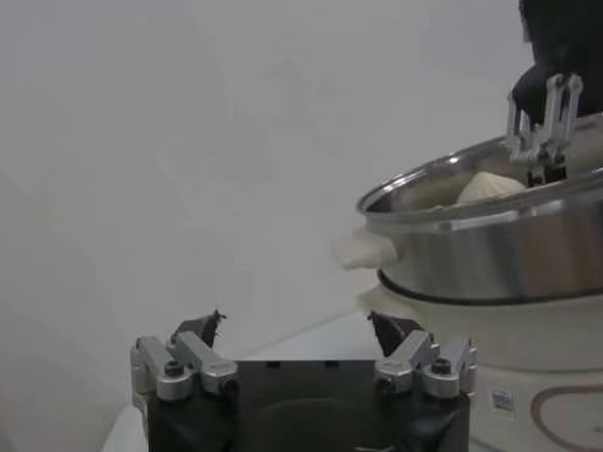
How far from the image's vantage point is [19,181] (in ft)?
1.872

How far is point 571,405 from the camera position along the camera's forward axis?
0.292 m

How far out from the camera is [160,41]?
588mm

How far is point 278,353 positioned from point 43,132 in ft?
1.611

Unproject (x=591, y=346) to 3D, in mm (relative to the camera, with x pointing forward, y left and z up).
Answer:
(279, -192, -80)

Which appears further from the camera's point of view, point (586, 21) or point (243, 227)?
point (243, 227)

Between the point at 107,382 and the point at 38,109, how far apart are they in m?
0.442

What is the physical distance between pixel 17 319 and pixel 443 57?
2.667ft

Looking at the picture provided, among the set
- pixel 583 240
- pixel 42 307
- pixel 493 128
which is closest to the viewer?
pixel 583 240

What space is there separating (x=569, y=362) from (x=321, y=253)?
17.27 inches

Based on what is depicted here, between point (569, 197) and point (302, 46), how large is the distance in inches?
19.30

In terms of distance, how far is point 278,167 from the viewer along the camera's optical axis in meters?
0.658

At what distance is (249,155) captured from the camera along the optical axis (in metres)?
0.644

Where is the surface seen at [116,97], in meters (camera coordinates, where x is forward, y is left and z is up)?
(0.585, 0.278, 0.192)

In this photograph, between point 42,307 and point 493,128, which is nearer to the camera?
point 42,307

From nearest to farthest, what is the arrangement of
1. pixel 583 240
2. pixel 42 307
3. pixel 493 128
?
pixel 583 240 → pixel 42 307 → pixel 493 128

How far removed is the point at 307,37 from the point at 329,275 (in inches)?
15.36

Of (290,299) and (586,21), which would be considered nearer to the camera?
(586,21)

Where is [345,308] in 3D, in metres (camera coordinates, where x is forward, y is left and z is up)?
(0.717, -0.076, -0.146)

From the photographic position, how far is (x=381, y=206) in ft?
1.441

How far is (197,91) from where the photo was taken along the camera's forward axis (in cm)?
61.1

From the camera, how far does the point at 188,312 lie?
0.659 m

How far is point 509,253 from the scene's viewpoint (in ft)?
0.915
